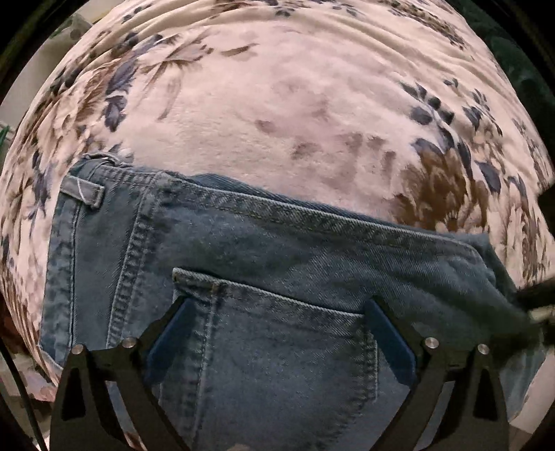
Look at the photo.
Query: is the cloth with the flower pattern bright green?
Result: No, the flowered cloth is pale pink with brown and dark bluish flowers and leaves.
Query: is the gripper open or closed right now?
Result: open, fingers apart
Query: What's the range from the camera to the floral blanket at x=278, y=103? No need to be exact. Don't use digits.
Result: Twelve centimetres
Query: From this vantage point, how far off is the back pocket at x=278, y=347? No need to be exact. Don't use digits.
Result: Ten centimetres
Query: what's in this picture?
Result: A pair of blue denim jeans or shorts lies on a pale pink floral fabric, with dark gripper fingers reaching in over the denim.
